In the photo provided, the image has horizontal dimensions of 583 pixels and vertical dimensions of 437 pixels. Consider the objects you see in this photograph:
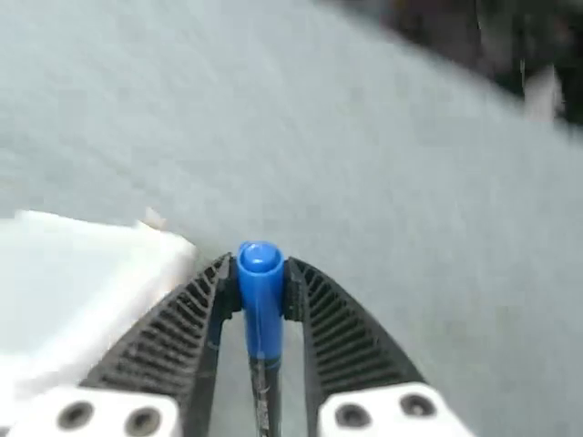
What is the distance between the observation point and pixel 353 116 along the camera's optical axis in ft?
1.221

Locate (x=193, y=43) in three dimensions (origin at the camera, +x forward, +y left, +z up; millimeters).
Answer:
(384, 86, 158)

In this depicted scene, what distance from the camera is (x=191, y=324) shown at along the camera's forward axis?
9.9 centimetres

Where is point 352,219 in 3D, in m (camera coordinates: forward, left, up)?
(0.338, -0.054, -0.005)

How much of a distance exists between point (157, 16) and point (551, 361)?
1.456ft

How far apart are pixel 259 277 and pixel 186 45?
0.325m

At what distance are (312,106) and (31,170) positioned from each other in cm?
23.8

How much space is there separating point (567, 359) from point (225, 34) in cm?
39.6

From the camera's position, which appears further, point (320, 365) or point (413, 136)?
point (413, 136)

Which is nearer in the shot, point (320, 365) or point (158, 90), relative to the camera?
point (320, 365)

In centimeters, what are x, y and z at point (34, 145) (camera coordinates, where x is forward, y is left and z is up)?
(33.5, 20.3, 5.6)

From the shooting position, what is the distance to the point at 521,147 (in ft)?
1.238

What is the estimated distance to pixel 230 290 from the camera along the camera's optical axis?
12.5 centimetres

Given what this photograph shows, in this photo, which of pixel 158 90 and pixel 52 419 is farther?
pixel 158 90

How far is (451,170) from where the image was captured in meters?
0.362

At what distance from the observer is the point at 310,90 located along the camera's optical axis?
0.378m

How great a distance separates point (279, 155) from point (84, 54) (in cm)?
19.6

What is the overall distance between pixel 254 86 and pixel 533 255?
277mm

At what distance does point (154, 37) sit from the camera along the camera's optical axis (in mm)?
382

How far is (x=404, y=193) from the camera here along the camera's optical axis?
1.149ft

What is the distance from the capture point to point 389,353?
0.092 meters
